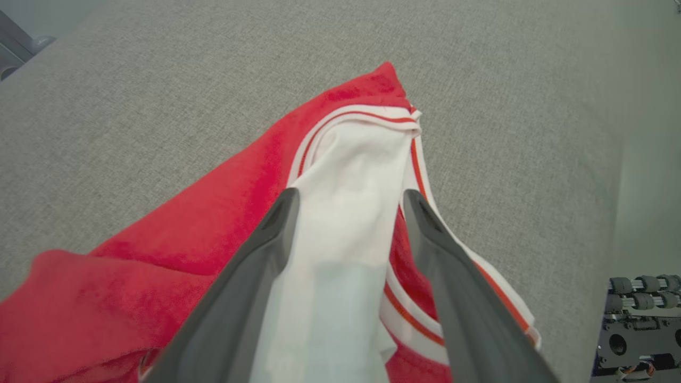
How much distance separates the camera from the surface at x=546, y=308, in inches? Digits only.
5.6

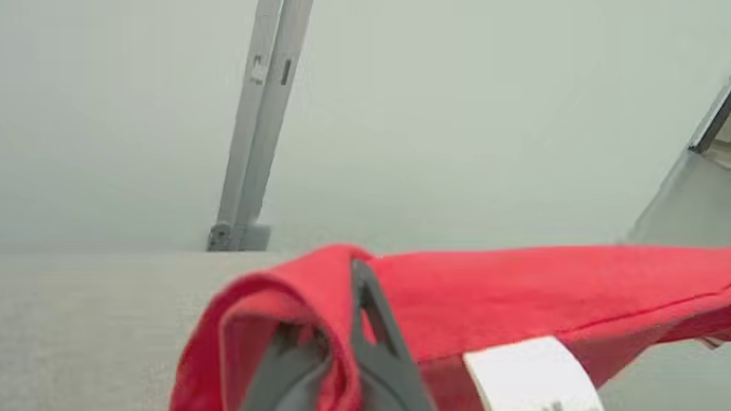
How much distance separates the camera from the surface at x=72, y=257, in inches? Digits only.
18.2

